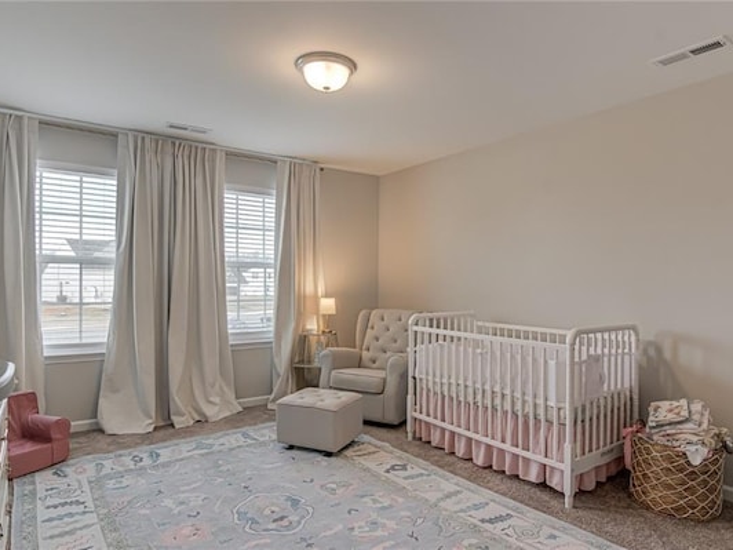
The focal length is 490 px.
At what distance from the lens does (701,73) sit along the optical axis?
9.26 feet

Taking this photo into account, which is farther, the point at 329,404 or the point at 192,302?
the point at 192,302

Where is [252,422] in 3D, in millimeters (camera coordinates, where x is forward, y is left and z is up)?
(4339, 997, -1298)

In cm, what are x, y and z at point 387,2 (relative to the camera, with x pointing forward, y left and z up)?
(215, -10, 120)

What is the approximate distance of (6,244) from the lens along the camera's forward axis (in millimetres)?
3682

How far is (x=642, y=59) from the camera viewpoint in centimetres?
265

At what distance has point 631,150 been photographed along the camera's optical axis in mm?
3300

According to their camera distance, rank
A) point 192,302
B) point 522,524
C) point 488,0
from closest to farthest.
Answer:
point 488,0, point 522,524, point 192,302

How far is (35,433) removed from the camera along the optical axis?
3.37m

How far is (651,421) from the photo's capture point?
2.83 m

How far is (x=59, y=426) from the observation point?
3.35 m

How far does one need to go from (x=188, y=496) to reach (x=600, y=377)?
2.51m

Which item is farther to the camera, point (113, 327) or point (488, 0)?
point (113, 327)

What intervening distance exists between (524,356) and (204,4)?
2556 mm

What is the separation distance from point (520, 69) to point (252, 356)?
3.57 metres

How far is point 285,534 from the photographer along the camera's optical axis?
2407mm

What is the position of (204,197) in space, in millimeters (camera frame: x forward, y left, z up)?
(4537, 1482, 709)

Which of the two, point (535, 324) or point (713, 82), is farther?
point (535, 324)

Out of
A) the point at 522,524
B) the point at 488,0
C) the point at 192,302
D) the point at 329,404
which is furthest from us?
the point at 192,302

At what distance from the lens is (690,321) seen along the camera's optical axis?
118 inches

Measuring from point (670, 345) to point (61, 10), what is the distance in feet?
12.6

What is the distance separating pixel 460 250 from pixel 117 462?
3.27 metres

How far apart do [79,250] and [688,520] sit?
4.63 metres
